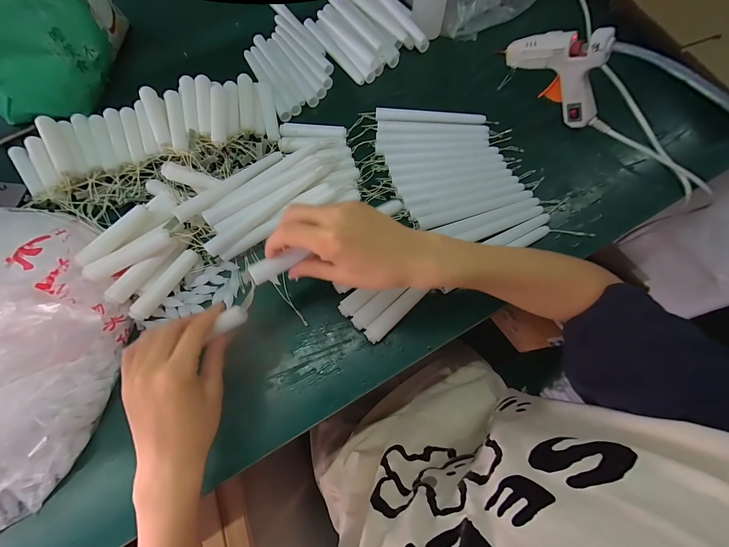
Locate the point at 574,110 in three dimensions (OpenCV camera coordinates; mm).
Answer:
(265, -205, 387)

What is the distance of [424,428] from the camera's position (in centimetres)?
47.5

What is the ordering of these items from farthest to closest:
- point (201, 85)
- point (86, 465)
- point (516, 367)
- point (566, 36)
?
point (516, 367), point (201, 85), point (566, 36), point (86, 465)

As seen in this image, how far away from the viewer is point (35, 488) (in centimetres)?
29.0

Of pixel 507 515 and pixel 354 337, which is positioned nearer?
pixel 507 515

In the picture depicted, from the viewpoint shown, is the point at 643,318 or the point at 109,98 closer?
the point at 643,318

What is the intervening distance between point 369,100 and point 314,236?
1.058 ft

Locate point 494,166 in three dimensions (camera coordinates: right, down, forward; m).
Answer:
(0.168, -0.137, 0.397)

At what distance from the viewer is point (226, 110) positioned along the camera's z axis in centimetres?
39.0

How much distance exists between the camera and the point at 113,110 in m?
0.404

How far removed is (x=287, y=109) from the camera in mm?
424

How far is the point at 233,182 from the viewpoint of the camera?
365 millimetres

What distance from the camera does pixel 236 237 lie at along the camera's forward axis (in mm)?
351

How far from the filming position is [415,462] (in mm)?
362

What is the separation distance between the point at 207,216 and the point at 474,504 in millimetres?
362

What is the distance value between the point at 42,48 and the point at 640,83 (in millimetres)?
765

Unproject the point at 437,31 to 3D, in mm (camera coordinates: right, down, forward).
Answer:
(109, -365, 463)

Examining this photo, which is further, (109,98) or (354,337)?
(109,98)

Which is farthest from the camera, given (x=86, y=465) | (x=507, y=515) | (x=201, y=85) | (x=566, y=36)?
(x=201, y=85)

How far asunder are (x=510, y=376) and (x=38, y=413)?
125.3cm

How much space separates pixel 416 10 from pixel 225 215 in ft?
1.363

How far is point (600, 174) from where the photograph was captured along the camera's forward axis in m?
0.384

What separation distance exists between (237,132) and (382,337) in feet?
1.051
